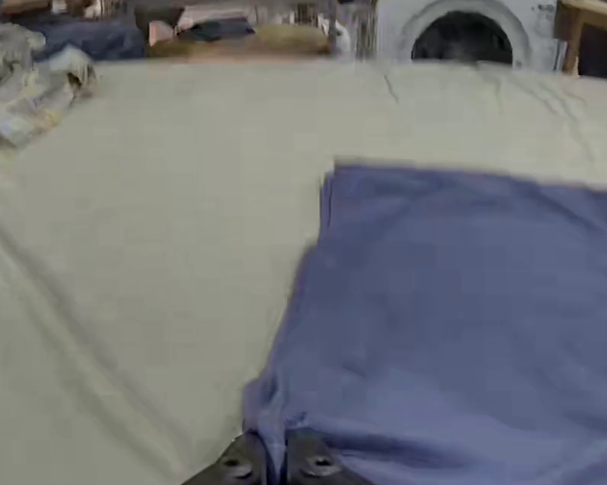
Work out how far the point at (x=388, y=29) is from the camera's viewpoint. Use centimeters. Reply in plain English. About 120.3 centimetres.
what depth is the point at (x=370, y=278) at
Use centimeters. Reply in plain English. 31.4 centimetres from the camera.
The point at (x=198, y=322) from the point at (x=388, y=29), distance, in centimeters? Reply in plain English. Somewhere around 119.7 centimetres.
Which has the larger distance to the camera, the point at (x=198, y=322) or the point at (x=276, y=224)? Reply in plain English. The point at (x=276, y=224) is deeper.
If I'm looking through this camera, how far away is the point at (x=128, y=211), in centimeters? Reply in plain English. Estimated at 39.8 centimetres.
Distance of the point at (x=311, y=179) from the lens, in centimeters? Reply in plain English. Its depth is about 45.0 centimetres.
